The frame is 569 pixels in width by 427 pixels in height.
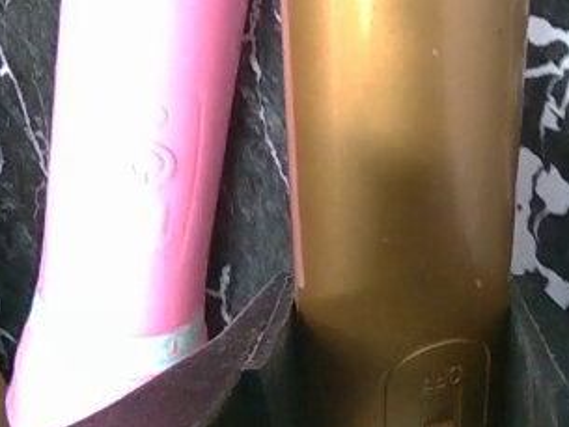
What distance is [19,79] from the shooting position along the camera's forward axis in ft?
0.729

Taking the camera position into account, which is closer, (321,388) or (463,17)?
(463,17)

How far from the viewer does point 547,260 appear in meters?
0.145

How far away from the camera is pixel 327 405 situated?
0.123 metres

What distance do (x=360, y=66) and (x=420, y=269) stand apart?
29 millimetres

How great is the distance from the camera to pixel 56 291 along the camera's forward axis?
18.0 cm

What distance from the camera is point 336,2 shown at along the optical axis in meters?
0.096

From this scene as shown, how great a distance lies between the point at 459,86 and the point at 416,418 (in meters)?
0.050

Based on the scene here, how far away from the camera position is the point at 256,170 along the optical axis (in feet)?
0.595

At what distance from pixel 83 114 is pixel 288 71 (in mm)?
65

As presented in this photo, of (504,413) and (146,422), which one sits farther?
(504,413)

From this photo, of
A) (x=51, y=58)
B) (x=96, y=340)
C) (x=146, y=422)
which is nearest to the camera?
(x=146, y=422)

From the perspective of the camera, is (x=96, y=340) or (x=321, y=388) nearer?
(x=321, y=388)

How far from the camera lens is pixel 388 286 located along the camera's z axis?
4.28 inches

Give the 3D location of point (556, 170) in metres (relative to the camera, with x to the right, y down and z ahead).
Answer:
(0.048, -0.008, 0.138)

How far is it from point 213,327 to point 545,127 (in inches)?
4.11

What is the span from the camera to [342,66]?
0.098 meters

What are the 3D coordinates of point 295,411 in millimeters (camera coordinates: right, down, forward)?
(2, 28, 118)

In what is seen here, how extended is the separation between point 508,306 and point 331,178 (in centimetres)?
3.6

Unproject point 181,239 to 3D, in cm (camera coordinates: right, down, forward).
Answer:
(-2.0, 0.5, 16.8)

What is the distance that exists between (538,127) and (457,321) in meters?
0.045

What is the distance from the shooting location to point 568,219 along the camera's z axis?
0.459ft

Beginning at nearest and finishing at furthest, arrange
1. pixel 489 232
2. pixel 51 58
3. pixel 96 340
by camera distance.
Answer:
pixel 489 232 → pixel 96 340 → pixel 51 58
